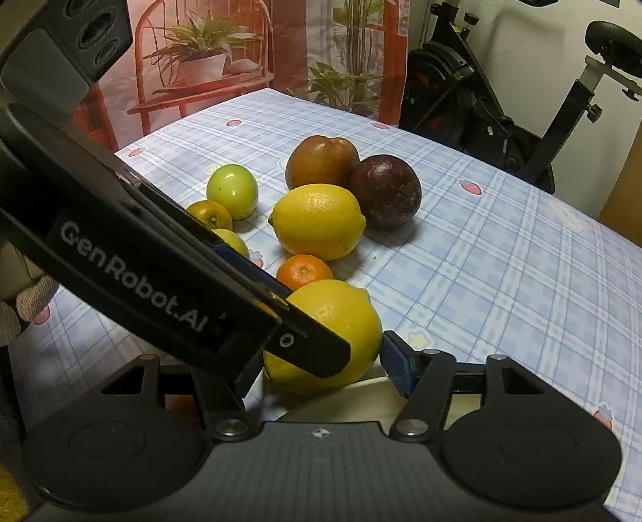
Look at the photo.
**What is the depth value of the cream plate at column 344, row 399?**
5 inches

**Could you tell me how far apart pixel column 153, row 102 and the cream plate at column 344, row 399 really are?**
37 inches

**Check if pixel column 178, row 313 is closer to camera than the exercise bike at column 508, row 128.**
Yes

